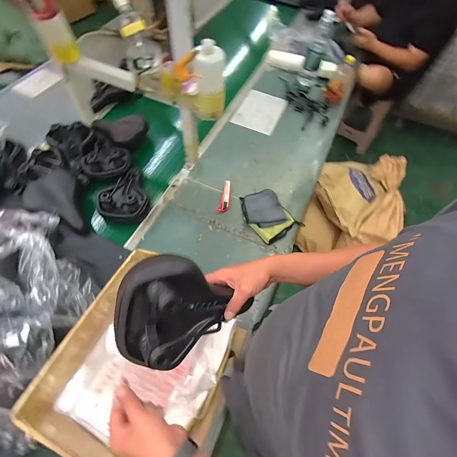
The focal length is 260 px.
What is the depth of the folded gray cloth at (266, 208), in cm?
100.4
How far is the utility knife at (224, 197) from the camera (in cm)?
103.4
